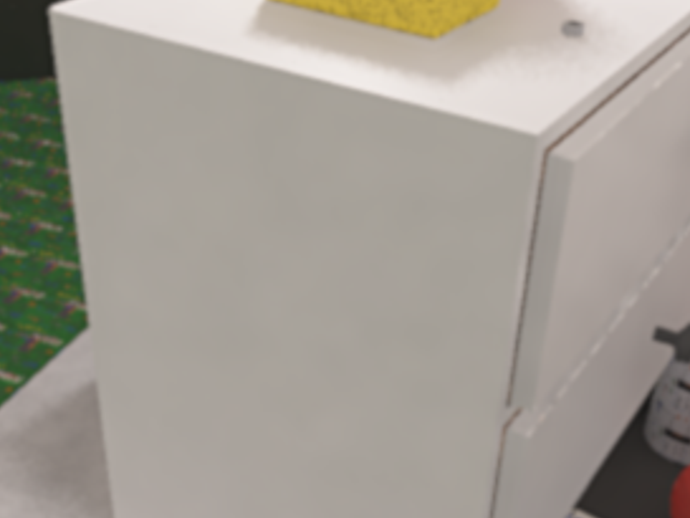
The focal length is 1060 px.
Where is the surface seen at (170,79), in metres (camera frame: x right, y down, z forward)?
(-0.083, -0.084, 0.512)

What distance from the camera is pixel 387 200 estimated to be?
472mm

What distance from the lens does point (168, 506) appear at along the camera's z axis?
665 millimetres

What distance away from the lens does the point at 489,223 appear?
0.448 meters

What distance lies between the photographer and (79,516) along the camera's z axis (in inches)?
33.15

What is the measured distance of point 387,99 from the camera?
45.0 cm

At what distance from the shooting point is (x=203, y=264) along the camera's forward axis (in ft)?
1.814

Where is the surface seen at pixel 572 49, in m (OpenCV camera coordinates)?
(0.107, -0.098, 0.510)

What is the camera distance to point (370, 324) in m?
0.508

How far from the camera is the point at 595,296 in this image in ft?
1.743

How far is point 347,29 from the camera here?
52.6 centimetres
